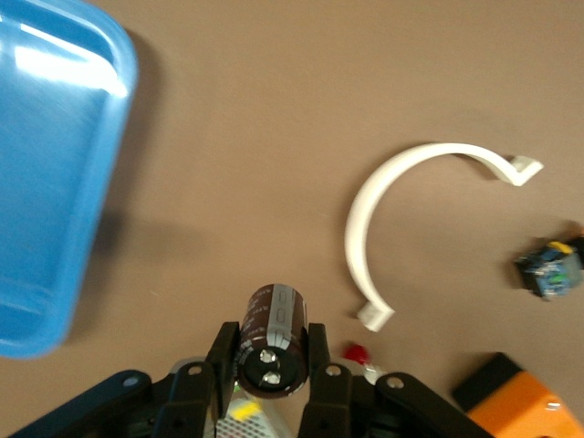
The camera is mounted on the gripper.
Operator: Quick one: depth of the capacitor @ column 272, row 340?
Robot: approx. 13.1 centimeters
Operator: Would you say the spot at pixel column 198, row 325 is behind the blue tray @ column 46, row 182, depth-wise, from the camera's view?
Robot: yes
Operator: Report the depth value at the spot at pixel column 563, row 78.
Robot: approx. 29.9 centimeters
Operator: How far is the spot at pixel column 256, row 217 to the capacitor @ column 272, row 340?
Robot: approx. 17.6 centimeters
Operator: Quick one: depth of the spot at pixel column 480, row 162?
Robot: approx. 30.8 centimeters
Operator: Measure the straight-line distance from the blue tray @ column 46, row 182 to the spot at pixel column 78, row 49.
Robot: approx. 10.3 centimeters
Operator: Using depth, how far is the spot at pixel column 198, row 325 from the spot at pixel column 430, row 51?
Robot: approx. 30.3 centimeters
